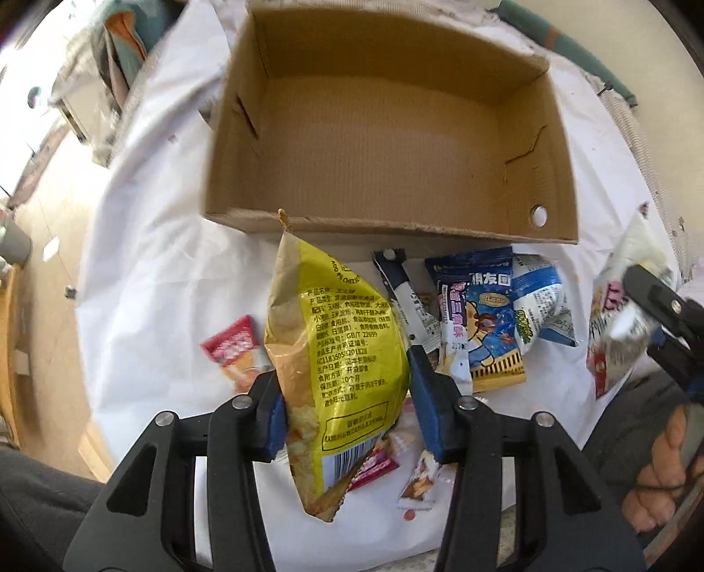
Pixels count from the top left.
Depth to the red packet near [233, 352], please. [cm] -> 17.3 centimeters.
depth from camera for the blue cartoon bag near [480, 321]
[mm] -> 194 millimeters.
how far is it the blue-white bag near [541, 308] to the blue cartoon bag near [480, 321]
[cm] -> 5.3 centimeters.
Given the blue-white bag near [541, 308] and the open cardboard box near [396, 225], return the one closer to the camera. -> The open cardboard box.
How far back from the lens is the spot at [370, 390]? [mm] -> 89 millimeters.
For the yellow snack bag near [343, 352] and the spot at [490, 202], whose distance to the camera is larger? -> The spot at [490, 202].
